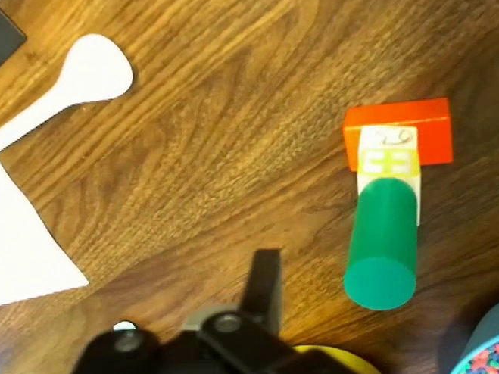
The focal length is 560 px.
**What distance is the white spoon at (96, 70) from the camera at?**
Approximately 34 centimeters.

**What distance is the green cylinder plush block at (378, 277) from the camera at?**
Approximately 21 centimeters.

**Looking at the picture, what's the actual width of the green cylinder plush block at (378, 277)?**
Somewhere near 3 centimeters.

